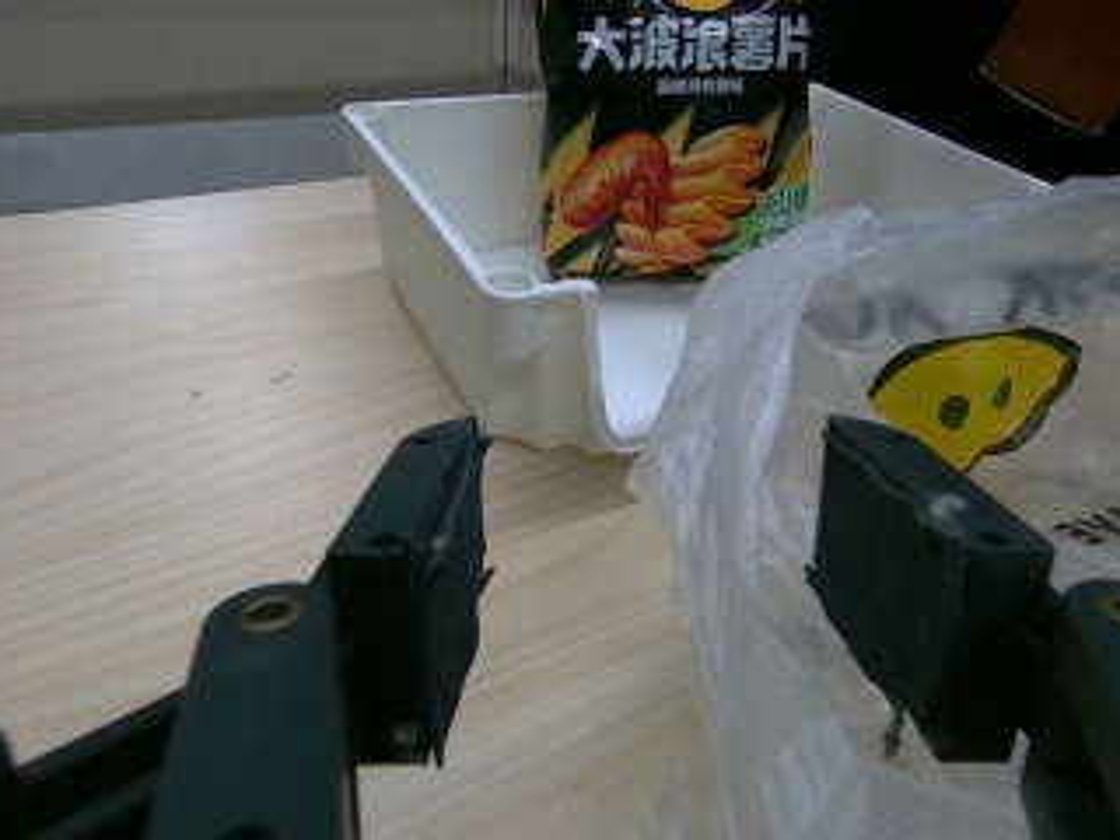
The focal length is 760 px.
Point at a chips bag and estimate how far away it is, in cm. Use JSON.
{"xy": [677, 148], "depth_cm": 35.4}
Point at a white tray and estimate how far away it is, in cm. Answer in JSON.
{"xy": [558, 351], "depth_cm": 25.6}
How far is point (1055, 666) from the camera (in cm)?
6.7
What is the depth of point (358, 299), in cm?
37.6
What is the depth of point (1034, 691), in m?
0.071
